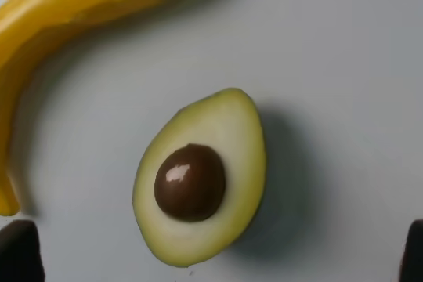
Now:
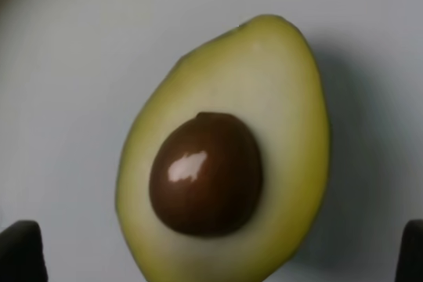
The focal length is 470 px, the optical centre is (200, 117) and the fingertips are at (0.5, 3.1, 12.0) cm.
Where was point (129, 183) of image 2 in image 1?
[142, 186]
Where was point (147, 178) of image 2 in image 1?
[153, 182]
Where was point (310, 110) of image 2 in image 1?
[255, 144]
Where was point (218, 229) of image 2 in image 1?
[196, 216]
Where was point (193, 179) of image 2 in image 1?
[180, 180]
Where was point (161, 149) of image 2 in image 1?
[163, 164]
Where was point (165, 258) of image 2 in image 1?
[162, 234]
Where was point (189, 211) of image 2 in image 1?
[178, 202]
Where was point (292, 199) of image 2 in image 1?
[243, 198]
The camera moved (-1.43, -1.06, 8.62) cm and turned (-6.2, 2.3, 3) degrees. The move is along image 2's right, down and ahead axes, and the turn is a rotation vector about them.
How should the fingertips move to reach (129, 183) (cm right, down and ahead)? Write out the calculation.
Match in image 1: (142, 186)
Lens distortion: small
Without the rotation = (142, 186) rotated by (6.2, -2.3, -3) degrees = (126, 138)
Disparity in y = 138 - 183 = -45 px
Pixels from centre = 138 - 117 = 21 px
Depth = (focal length × move down - pixels from centre × move ahead) / disparity = (470 × (-1.06) - 21 × 8.62) / (-45) = (-498.2 - 181.02) / (-45) = -679.22 / (-45) = 15.1 cm
Right of the camera = (x - centre x) × depth / focal length = (129 - 200) × 15.1 / 470 = -2.3 cm
Down from the camera = (y - centre y) × depth / focal length = (183 - 117) × 15.1 / 470 = 2.1 cm
From the fingertips = (right, down, depth) - fingertips = (-2.3, 2.1, 15.1) - (0.5, 3.1, 12.0) = (-2.8, -1.0, 3.1) cm
Would closing now pinch that exact spot? no
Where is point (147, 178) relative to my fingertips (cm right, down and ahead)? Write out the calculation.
Match in image 1: (153, 182)
Lens distortion: small
Without the rotation = (153, 182) rotated by (6.2, -2.3, -3) degrees = (137, 134)
Disparity in y = 134 - 178 = -44 px
Pixels from centre = 134 - 117 = 17 px
Depth = (focal length × move down - pixels from centre × move ahead) / disparity = (470 × (-1.06) - 17 × 8.62) / (-44) = (-498.2 - 146.54) / (-44) = -644.74 / (-44) = 14.7 cm
Right of the camera = (x - centre x) × depth / focal length = (147 - 200) × 14.7 / 470 = -1.7 cm
Down from the camera = (y - centre y) × depth / focal length = (178 - 117) × 14.7 / 470 = 1.9 cm
From the fingertips = (right, down, depth) - fingertips = (-1.7, 1.9, 14.7) - (0.5, 3.1, 12.0) = (-2.2, -1.2, 2.7) cm
Would closing now pinch that exact spot? no
